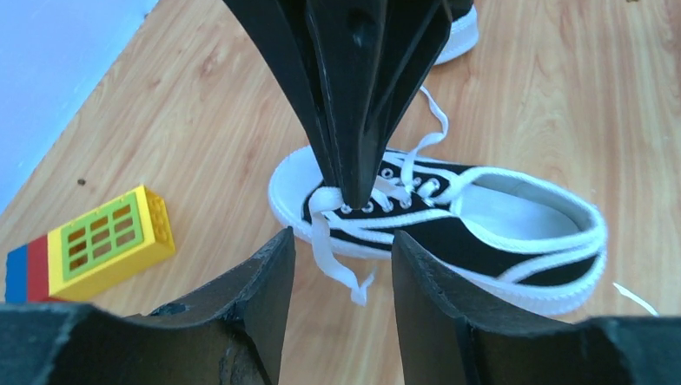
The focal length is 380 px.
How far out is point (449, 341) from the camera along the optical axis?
0.220ft

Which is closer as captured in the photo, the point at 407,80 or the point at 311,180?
the point at 407,80

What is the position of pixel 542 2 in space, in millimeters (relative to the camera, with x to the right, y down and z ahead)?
(219, -206, 400)

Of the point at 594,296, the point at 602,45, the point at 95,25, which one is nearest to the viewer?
the point at 594,296

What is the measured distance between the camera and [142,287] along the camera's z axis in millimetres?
332

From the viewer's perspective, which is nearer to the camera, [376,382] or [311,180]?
[376,382]

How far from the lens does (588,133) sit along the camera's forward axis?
0.315 meters

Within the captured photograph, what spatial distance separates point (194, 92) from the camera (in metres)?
0.444

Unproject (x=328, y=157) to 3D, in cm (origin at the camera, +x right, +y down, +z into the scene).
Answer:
(-0.4, -1.2, 13.2)

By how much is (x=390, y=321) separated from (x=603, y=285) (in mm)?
152

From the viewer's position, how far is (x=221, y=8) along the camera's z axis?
516mm

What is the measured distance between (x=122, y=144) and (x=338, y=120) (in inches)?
15.61

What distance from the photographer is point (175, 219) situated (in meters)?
0.360

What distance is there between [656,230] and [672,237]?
0.41 inches

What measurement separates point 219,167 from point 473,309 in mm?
340

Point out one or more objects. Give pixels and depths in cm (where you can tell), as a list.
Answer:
- yellow-green block (111, 242): 32.1 cm
- shoe (493, 229)

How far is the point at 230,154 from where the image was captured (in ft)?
1.265

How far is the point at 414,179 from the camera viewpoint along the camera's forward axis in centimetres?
26.3
